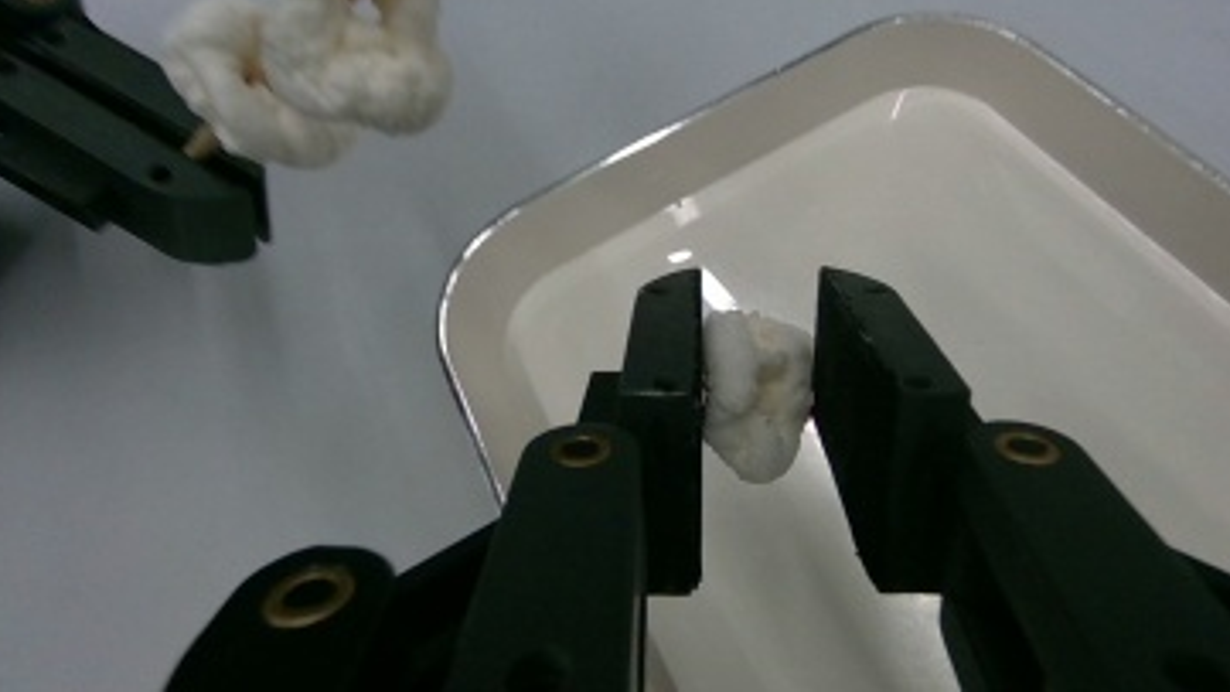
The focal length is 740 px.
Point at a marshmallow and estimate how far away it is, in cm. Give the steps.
Location: (754, 346)
Opposite edges: (758, 315), (758, 482)
Size in the image = 482 - 315 = 167 px
Real size ~ 2.1 cm
Depth = focal length * real size / size in the image = 740 * 2.1 / 167 = 9.3 cm
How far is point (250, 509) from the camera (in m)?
0.157
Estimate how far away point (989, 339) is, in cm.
15.1
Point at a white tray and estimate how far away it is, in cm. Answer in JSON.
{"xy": [1146, 325], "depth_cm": 14.7}
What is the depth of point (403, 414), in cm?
16.5
